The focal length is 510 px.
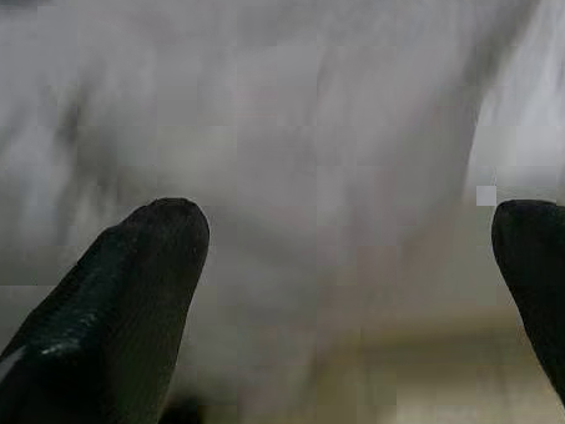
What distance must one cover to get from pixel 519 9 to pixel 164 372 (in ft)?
1.282

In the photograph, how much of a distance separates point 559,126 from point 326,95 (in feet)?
0.606

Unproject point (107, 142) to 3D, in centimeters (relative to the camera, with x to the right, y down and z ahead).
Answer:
(-10.9, -4.4, 32.1)

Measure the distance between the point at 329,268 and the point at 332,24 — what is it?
0.180 m

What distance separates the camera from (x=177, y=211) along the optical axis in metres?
0.098

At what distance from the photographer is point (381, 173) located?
30.8 centimetres

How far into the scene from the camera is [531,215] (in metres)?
0.089

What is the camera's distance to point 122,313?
0.067m

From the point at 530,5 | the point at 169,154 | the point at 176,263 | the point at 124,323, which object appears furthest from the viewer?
the point at 530,5

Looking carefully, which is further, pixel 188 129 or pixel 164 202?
pixel 188 129

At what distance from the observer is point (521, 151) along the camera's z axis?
358 millimetres

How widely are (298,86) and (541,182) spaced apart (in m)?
0.190

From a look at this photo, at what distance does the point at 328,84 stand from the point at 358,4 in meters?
0.093

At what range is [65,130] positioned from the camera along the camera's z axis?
1.094ft

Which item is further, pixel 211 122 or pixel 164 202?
pixel 211 122

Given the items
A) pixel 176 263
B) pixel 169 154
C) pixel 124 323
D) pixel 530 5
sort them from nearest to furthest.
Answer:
pixel 124 323
pixel 176 263
pixel 169 154
pixel 530 5

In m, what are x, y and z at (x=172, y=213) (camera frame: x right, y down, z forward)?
(-0.020, 0.000, 0.096)

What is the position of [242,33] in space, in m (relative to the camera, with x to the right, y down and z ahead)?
(-0.031, -0.138, 0.384)

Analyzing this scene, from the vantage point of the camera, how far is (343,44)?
0.343m

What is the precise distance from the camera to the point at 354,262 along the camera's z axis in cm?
31.9

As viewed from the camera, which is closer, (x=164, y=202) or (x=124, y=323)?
(x=124, y=323)

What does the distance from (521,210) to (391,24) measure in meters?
0.287

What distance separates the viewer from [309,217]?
0.307 meters
